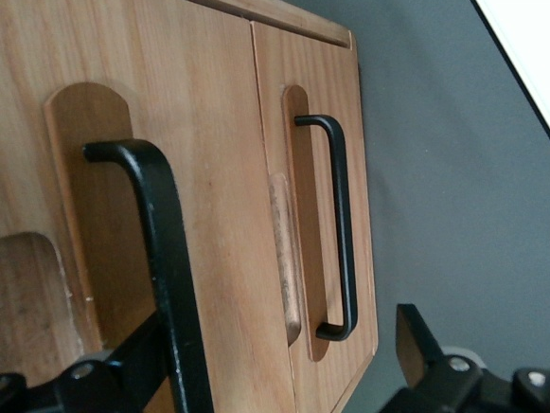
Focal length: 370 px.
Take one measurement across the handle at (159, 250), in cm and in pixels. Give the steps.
Real span ≈ 9.6 cm
Edges: (120, 141), (211, 393)
Span in pixels = √((211 − 120)² + (393 − 141)²) = 268 px
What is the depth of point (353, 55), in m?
0.352
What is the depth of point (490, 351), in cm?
35.3
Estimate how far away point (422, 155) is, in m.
0.350
